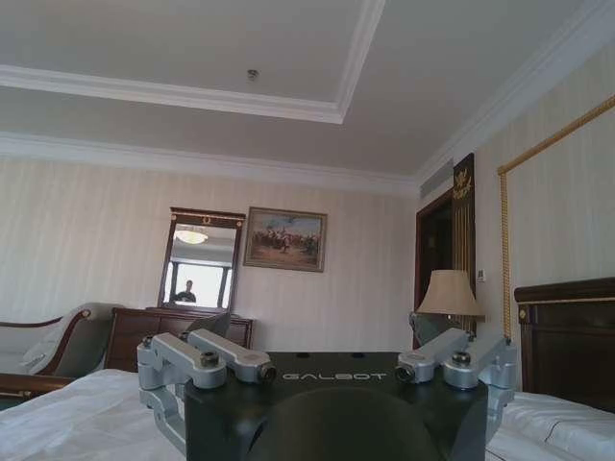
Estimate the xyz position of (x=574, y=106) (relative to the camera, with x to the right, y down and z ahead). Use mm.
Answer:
(1355, -641, 1869)

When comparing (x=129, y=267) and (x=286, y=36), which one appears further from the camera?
(x=129, y=267)

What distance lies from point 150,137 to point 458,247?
115.45 inches

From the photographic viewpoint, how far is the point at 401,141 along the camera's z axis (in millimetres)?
3283

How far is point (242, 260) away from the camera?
12.243 ft

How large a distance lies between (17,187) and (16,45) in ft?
5.375

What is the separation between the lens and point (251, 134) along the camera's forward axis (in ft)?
11.132

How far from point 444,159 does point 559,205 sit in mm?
1571

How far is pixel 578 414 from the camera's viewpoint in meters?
1.317

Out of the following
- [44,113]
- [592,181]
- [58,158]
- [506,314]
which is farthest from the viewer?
[58,158]

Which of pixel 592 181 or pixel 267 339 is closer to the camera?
pixel 592 181

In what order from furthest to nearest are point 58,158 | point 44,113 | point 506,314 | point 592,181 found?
point 58,158, point 44,113, point 506,314, point 592,181

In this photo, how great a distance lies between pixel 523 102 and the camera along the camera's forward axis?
2296 millimetres

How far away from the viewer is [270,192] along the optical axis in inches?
153.83

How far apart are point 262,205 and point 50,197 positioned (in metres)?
2.112

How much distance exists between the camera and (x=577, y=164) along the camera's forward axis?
1.802 m

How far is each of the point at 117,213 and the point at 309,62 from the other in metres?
2.437

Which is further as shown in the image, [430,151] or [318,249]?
[318,249]

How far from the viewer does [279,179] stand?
3.944 m

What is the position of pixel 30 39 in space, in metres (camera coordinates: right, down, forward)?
(-1.857, -1.323, 2.544)

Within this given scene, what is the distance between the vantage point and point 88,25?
2.359 metres

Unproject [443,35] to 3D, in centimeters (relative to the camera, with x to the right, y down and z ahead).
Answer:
(77.3, -109.8, 206.2)

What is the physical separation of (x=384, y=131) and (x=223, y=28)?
149.3 centimetres
